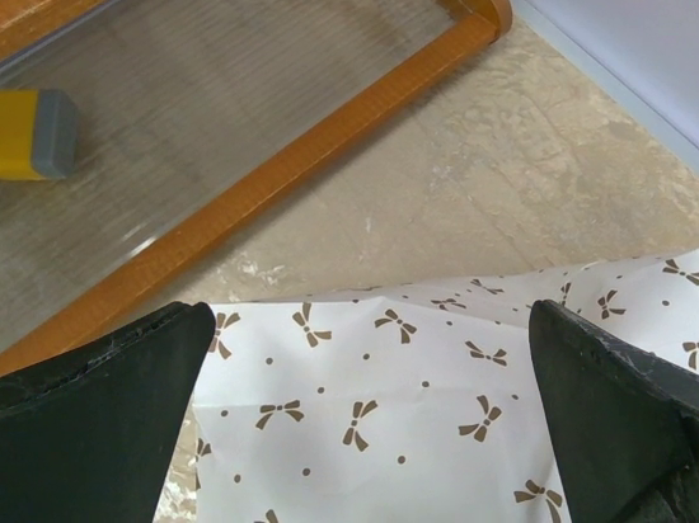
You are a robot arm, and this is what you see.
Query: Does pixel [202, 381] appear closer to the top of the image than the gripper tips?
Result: no
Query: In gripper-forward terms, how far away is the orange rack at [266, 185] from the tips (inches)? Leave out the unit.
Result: 5.0
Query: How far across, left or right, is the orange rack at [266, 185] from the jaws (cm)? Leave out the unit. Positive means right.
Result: -5.9
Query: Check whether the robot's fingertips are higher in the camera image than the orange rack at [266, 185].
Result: no
